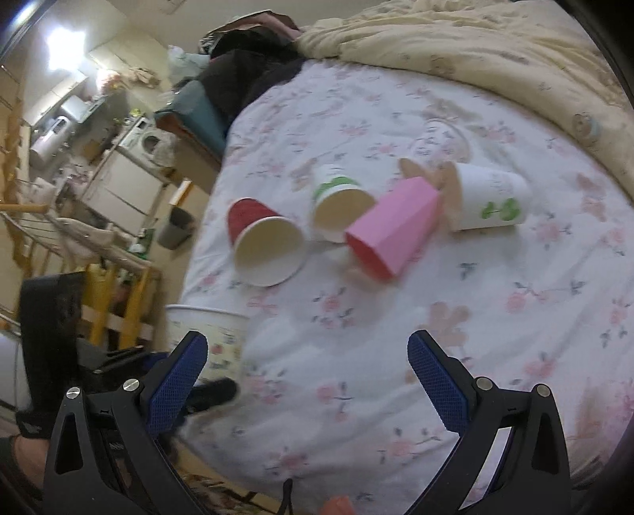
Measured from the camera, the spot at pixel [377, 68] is 0.432 meters away.
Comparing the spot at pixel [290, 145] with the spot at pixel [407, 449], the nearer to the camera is the spot at pixel [407, 449].
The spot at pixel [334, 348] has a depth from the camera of 0.234 meters.
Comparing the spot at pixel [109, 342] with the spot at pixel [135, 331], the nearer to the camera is the spot at pixel [135, 331].
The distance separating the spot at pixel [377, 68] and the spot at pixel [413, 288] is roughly 0.544 meters.
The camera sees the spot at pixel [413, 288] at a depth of 0.221 meters.
